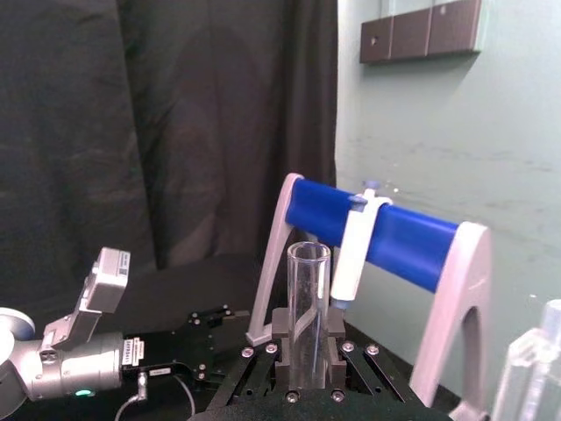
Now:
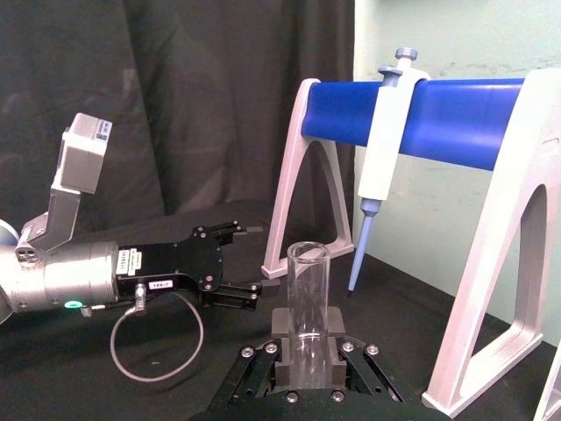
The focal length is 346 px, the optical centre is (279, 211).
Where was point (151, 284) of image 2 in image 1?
[151, 372]
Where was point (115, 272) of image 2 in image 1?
[121, 363]
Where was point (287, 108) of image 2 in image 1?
[274, 170]
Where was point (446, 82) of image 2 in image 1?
[403, 211]
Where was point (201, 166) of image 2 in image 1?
[192, 223]
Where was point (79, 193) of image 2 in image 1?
[100, 312]
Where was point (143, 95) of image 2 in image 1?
[142, 162]
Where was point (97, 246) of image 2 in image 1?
[106, 341]
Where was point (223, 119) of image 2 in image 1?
[214, 181]
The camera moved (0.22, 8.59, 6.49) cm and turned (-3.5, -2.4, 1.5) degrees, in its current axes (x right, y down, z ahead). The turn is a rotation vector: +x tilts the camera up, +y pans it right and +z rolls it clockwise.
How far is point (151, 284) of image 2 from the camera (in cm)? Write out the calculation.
In image 1: (151, 372)
Lens distortion: small
With the camera's turn undone = (151, 372) rotated by (3.5, 2.4, -1.5) degrees = (174, 348)
Parallax in y = 348 - 284 = 64 px
Pixels from centre = 348 - 211 = 137 px
Depth = (focal length · move down - pixels from centre · move ahead) / parallax = (346 · 8.59 - 137 · 6.49) / 64 = (2972.14 - 889.13) / 64 = 2083.01 / 64 = 32.5 cm
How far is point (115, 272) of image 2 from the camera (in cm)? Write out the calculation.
In image 1: (121, 363)
Lens distortion: small
With the camera's turn undone = (121, 363) rotated by (3.5, 2.4, -1.5) degrees = (145, 340)
Parallax in y = 340 - 272 = 68 px
Pixels from centre = 340 - 211 = 129 px
Depth = (focal length · move down - pixels from centre · move ahead) / parallax = (346 · 8.59 - 129 · 6.49) / 68 = (2972.14 - 837.21) / 68 = 2134.93 / 68 = 31.4 cm
